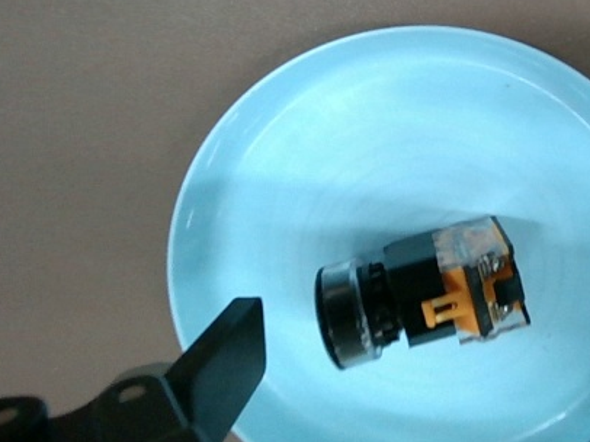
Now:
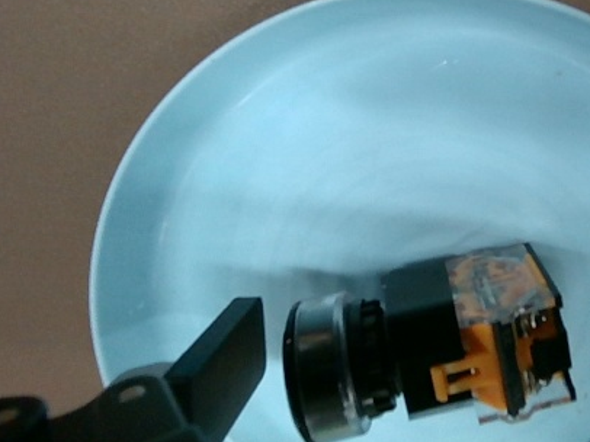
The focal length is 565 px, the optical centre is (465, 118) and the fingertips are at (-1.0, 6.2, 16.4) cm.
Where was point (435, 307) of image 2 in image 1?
[423, 261]
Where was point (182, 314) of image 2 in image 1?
[235, 273]
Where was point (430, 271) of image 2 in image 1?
[420, 239]
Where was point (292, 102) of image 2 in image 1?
[310, 119]
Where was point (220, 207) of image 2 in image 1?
[260, 199]
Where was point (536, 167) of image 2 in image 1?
[497, 158]
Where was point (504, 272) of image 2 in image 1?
[475, 236]
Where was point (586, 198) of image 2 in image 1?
[536, 179]
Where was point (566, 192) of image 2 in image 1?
[520, 176]
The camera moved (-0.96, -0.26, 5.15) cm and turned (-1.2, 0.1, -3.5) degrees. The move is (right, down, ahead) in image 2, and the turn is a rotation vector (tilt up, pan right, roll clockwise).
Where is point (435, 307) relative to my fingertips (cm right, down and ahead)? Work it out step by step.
In image 1: (423, 261)
Lens distortion: small
Without the rotation = (423, 261) rotated by (1.2, -0.1, 3.5) degrees = (414, 246)
Disparity in y = 246 − 307 = -61 px
Pixels from centre = 246 − 118 = 128 px
Depth = (focal length × move down − pixels from centre × move ahead) / disparity = (565 × (-0.26) − 128 × 5.15) / (-61) = (-146.9 − 659.2) / (-61) = -806.1 / (-61) = 13.2 cm
Right of the camera = (x − centre x) × depth / focal length = (435 − 465) × 13.2 / 565 = -0.7 cm
Down from the camera = (y − centre y) × depth / focal length = (307 − 118) × 13.2 / 565 = 4.4 cm
From the fingertips = (right, down, depth) − fingertips = (-0.7, 4.4, 13.2) − (-1.0, 6.2, 16.4) = (0.3, -1.8, -3.2) cm
Between the fingers? no
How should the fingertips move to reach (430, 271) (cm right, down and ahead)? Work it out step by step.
In image 1: (420, 239)
Lens distortion: small
Without the rotation = (420, 239) rotated by (1.2, -0.1, 3.5) degrees = (412, 224)
Disparity in y = 224 − 271 = -47 px
Pixels from centre = 224 − 118 = 106 px
Depth = (focal length × move down − pixels from centre × move ahead) / disparity = (565 × (-0.26) − 106 × 5.15) / (-47) = (-146.9 − 545.9) / (-47) = -692.8 / (-47) = 14.7 cm
Right of the camera = (x − centre x) × depth / focal length = (430 − 465) × 14.7 / 565 = -0.9 cm
Down from the camera = (y − centre y) × depth / focal length = (271 − 118) × 14.7 / 565 = 4.0 cm
From the fingertips = (right, down, depth) − fingertips = (-0.9, 4.0, 14.7) − (-1.0, 6.2, 16.4) = (0.1, -2.2, -1.7) cm
Between the fingers? no
